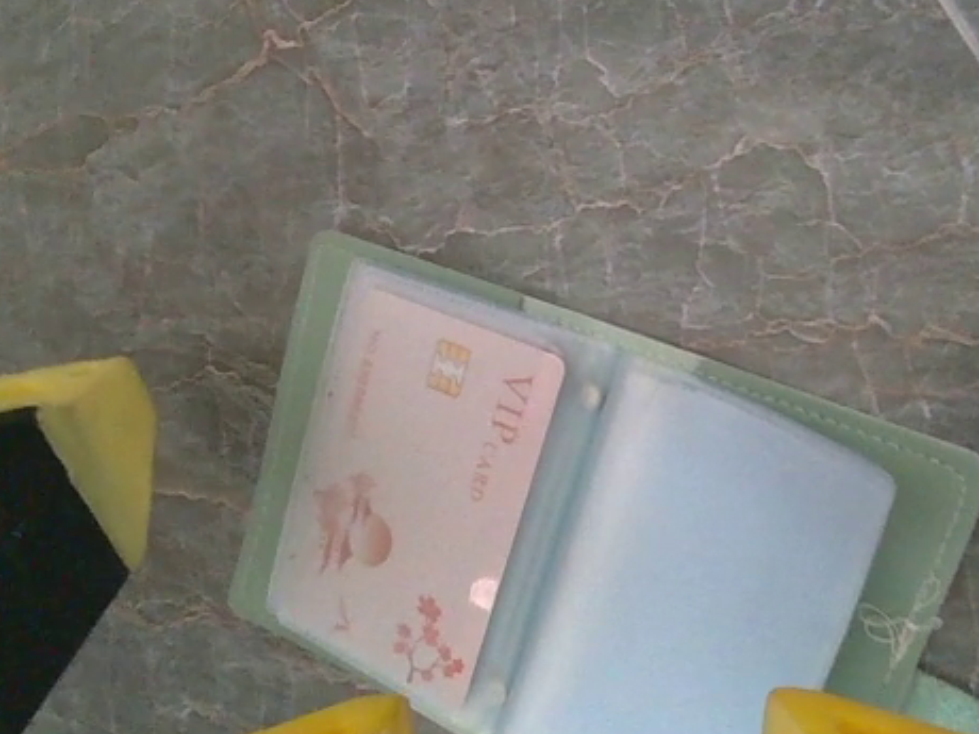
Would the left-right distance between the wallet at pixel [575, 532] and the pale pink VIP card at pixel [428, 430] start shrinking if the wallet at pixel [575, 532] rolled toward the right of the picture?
no
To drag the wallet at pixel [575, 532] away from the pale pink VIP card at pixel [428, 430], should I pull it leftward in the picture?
no
